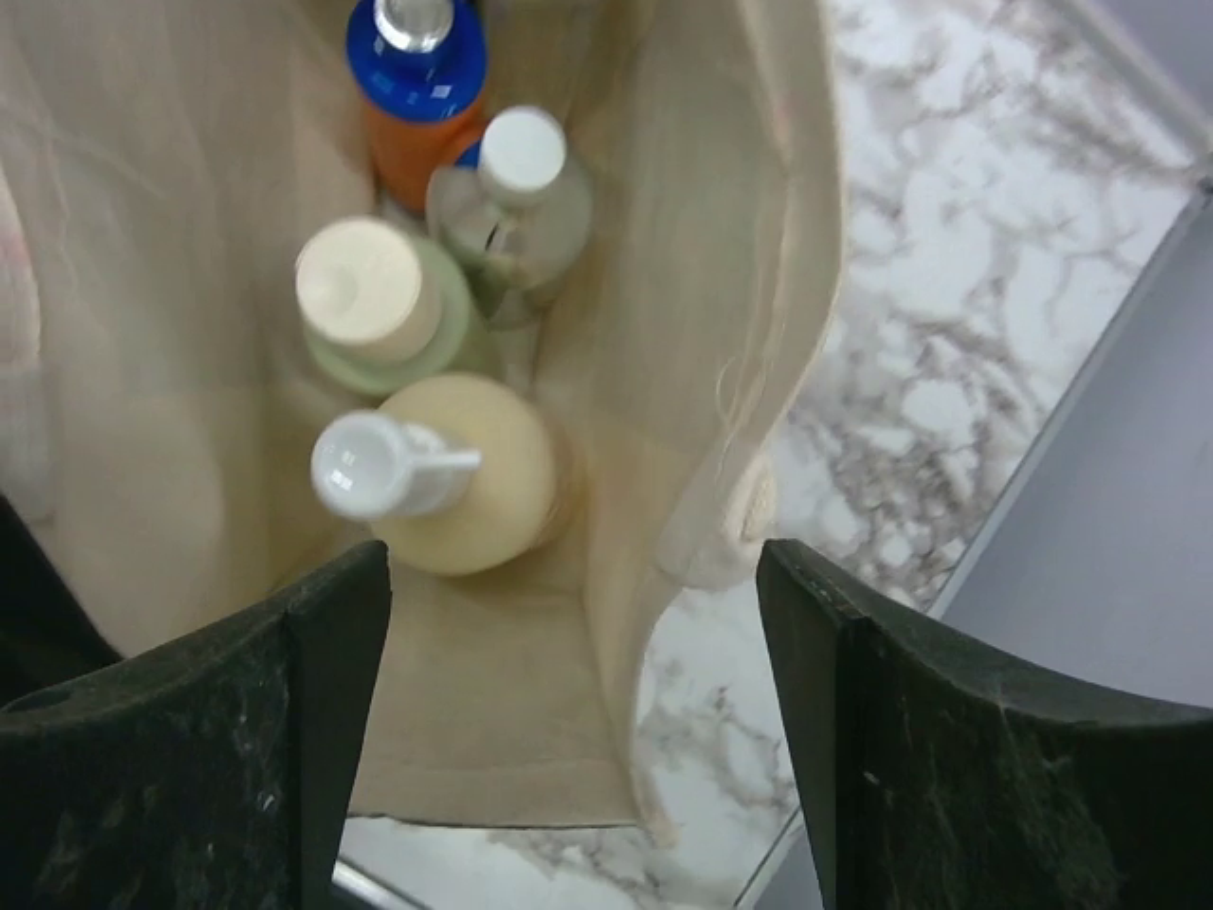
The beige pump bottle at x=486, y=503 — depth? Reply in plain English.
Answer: Seen from the camera, the beige pump bottle at x=486, y=503 lies at a depth of 286 mm.
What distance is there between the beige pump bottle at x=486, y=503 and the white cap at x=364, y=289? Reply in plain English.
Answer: The direct distance between the beige pump bottle at x=486, y=503 and the white cap at x=364, y=289 works out to 91 mm.
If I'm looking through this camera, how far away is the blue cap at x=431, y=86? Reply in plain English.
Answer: The depth of the blue cap at x=431, y=86 is 288 mm.
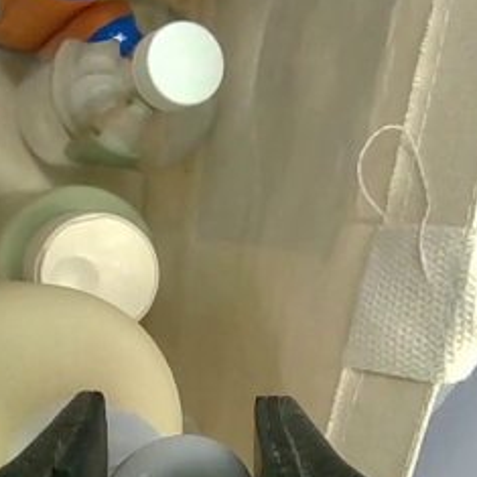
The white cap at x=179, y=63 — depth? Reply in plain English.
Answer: Seen from the camera, the white cap at x=179, y=63 lies at a depth of 292 mm.
